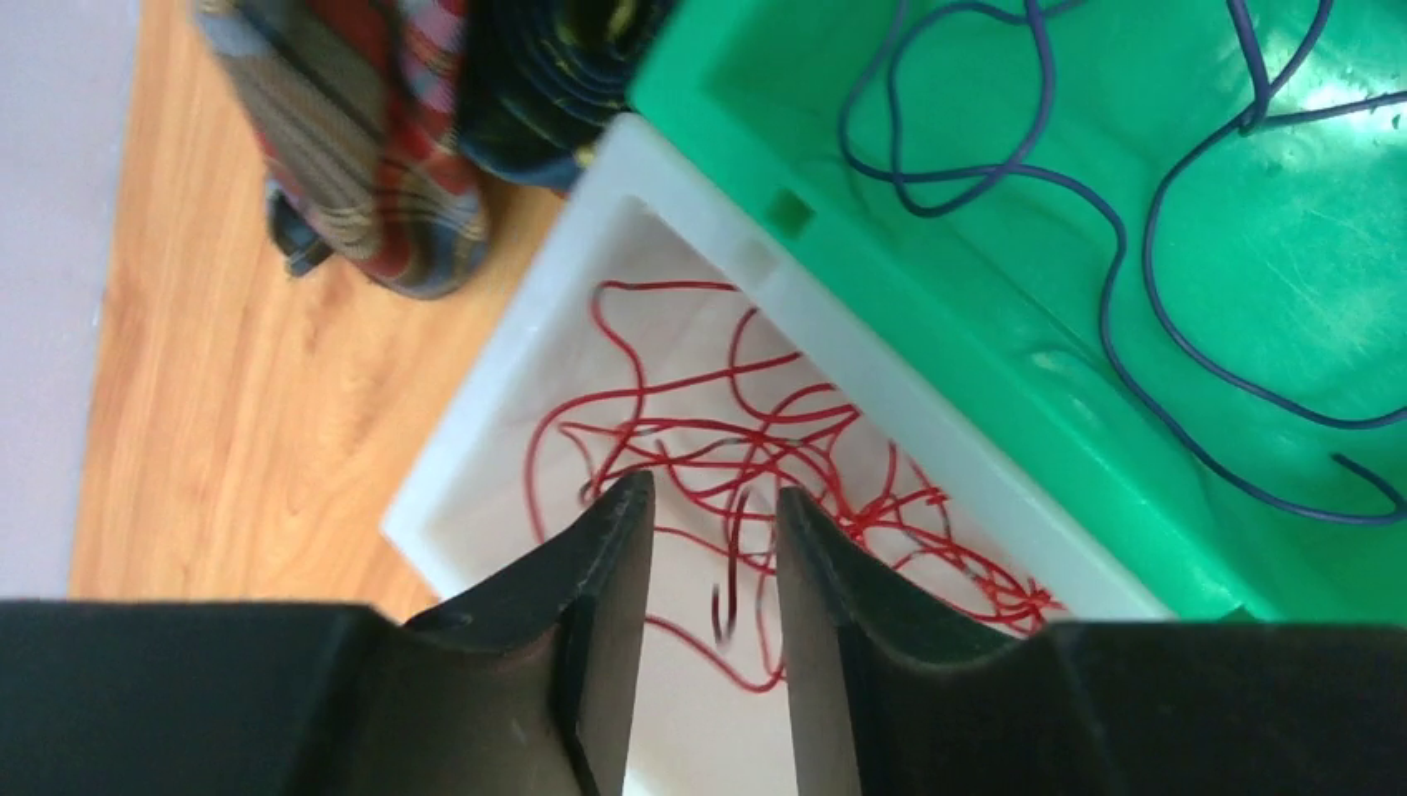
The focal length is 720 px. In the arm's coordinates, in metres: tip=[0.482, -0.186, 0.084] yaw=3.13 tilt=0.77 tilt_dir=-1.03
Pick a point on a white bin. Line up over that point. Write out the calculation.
White bin: at (498, 431)
Where the gripper would land: (809, 429)
Error right in the picture: about -0.047 m
Error up in the picture: about 0.009 m
Picture right, in the arm's axes = (cos(yaw), sin(yaw)) = (cos(3.13), sin(3.13)) = (-1.000, 0.012)
Picture up, in the arm's axes = (-sin(yaw), cos(yaw)) = (-0.012, -1.000)
Move = error right * picture right + error up * picture up = -0.047 * (-1.000, 0.012) + 0.009 * (-0.012, -1.000) = (0.047, -0.010) m
Goal = tip + move = (0.482, -0.186) + (0.047, -0.010) = (0.529, -0.196) m
Length of the move = sqrt(0.047^2 + (-0.010)^2) = 0.048 m
Lined up already (within 0.02 m)? 0.048 >= 0.02, so no
